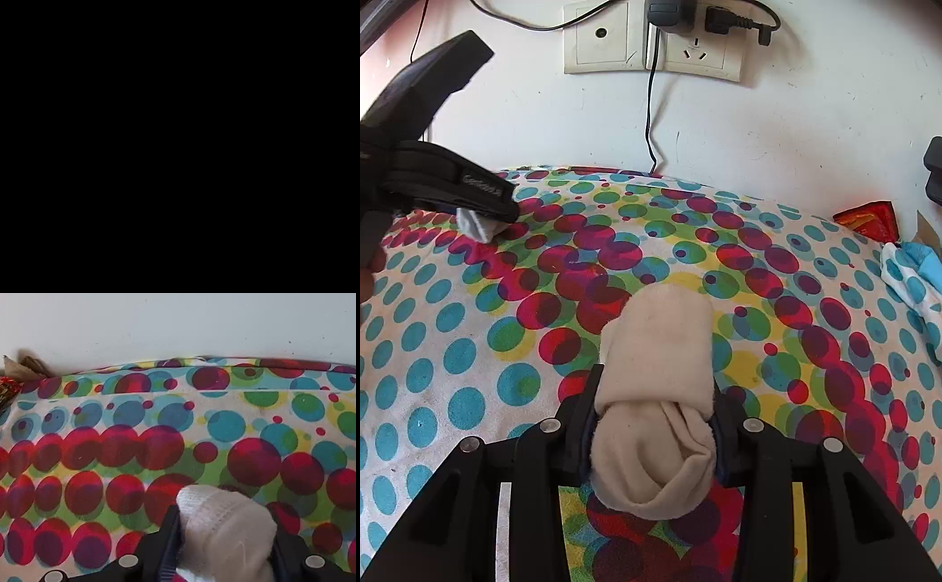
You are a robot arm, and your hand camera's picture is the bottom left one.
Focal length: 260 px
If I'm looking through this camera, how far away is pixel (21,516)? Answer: 152 millimeters
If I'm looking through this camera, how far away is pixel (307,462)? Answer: 138 millimeters
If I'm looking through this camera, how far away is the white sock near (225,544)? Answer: 88 millimeters
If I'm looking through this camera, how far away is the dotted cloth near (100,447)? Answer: 169 millimeters
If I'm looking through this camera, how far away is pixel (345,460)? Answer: 133 millimeters
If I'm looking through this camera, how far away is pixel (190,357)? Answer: 199 millimeters
